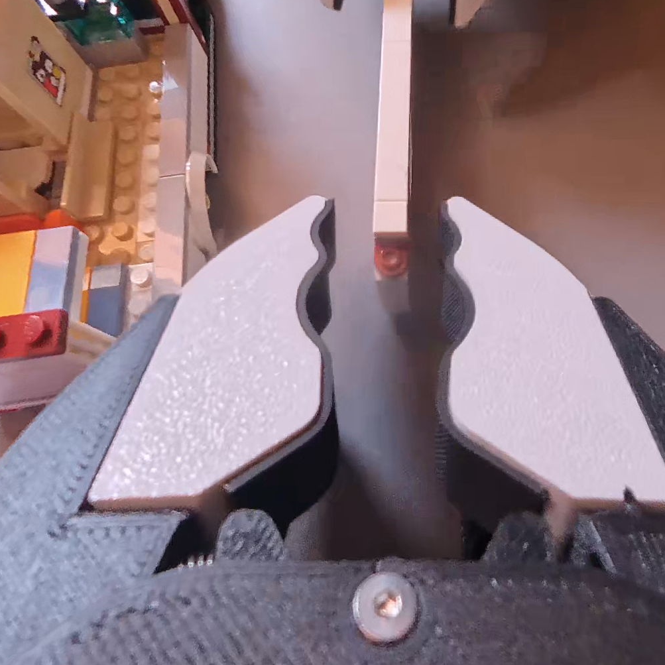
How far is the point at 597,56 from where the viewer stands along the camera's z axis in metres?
0.167

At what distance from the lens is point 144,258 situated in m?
0.149

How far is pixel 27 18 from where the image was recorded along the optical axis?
0.444 ft

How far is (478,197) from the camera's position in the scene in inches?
6.40

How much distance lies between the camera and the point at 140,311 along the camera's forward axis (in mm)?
142

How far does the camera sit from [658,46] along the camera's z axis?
16.5 cm

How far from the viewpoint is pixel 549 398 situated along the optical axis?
0.247ft

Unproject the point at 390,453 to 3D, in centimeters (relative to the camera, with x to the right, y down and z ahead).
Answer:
(1.7, 3.0, 15.0)

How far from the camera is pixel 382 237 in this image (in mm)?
121

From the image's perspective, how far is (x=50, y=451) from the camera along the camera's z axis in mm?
76
